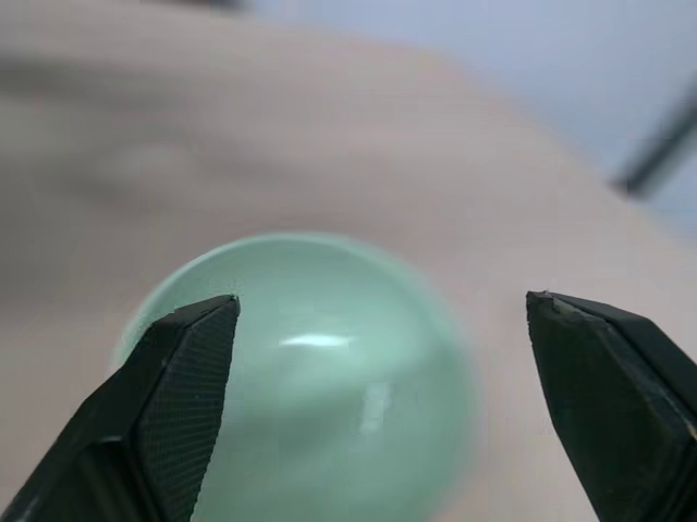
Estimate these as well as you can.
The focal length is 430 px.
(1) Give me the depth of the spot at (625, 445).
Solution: About 6.5 centimeters
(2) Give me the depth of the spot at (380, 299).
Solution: About 21.7 centimeters
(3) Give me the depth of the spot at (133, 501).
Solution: About 6.0 centimeters
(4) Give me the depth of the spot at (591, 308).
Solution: About 8.0 centimeters
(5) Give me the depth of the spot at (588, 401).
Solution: About 7.5 centimeters
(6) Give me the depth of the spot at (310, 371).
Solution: About 20.8 centimeters
